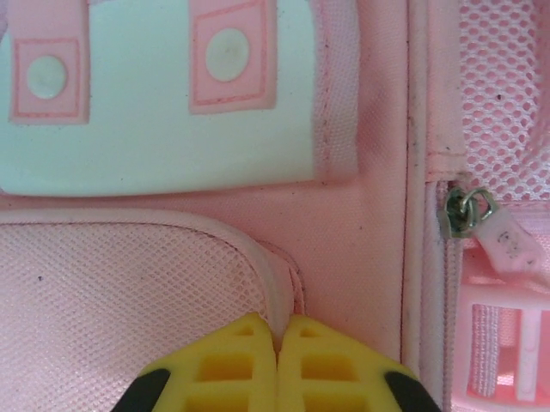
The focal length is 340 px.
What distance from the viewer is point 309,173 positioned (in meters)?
0.091

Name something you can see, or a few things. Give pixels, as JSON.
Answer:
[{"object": "mesh pocket", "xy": [129, 283]}]

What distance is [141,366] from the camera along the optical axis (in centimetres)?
9.3

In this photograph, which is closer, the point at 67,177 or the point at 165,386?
the point at 165,386

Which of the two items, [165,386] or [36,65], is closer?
[165,386]

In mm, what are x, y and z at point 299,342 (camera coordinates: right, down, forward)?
(6, 30, 74)

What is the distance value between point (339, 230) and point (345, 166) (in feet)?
0.056

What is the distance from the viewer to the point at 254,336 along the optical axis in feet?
0.255

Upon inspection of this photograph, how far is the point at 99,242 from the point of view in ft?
0.315

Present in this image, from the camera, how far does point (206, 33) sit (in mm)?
92

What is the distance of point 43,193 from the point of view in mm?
102

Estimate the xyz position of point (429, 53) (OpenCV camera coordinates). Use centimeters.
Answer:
(3.9, -3.9, 8.4)

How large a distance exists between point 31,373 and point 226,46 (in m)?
0.109

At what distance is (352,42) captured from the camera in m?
0.086

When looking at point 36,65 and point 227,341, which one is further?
point 36,65

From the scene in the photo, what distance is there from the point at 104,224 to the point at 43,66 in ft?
0.166

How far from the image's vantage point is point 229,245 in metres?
0.089

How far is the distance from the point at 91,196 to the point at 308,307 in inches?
2.82
